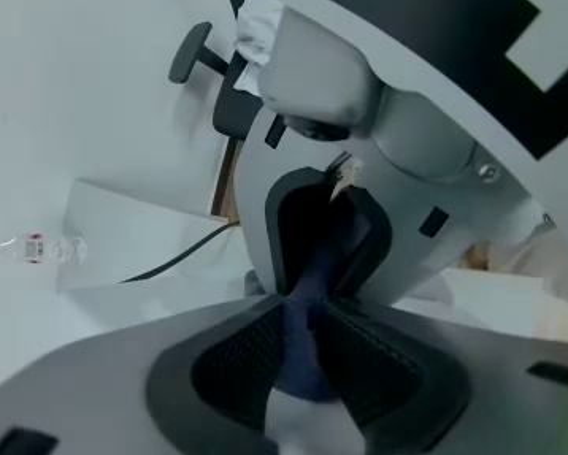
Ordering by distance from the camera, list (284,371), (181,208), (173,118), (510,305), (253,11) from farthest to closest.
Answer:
1. (181,208)
2. (173,118)
3. (253,11)
4. (510,305)
5. (284,371)

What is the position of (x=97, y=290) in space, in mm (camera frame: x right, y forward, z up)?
(-125, 142, -47)

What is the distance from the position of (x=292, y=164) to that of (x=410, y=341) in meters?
0.081

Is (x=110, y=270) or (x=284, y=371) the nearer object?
(x=284, y=371)

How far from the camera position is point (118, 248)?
0.473 meters

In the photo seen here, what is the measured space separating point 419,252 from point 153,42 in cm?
91.0

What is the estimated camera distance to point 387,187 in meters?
0.093

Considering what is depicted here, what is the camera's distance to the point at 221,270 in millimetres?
369

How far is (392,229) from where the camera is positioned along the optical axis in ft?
0.329

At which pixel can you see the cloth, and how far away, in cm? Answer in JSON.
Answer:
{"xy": [307, 357], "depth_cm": 8.8}

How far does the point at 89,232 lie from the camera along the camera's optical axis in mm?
512

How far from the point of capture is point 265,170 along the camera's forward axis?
0.363 feet

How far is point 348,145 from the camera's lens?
90 millimetres

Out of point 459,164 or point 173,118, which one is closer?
point 459,164

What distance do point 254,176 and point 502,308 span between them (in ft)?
1.227

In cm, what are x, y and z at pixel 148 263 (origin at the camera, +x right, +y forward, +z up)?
(-25.9, 43.7, -7.6)

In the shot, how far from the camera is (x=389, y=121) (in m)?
0.070

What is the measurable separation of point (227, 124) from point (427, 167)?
0.763 m
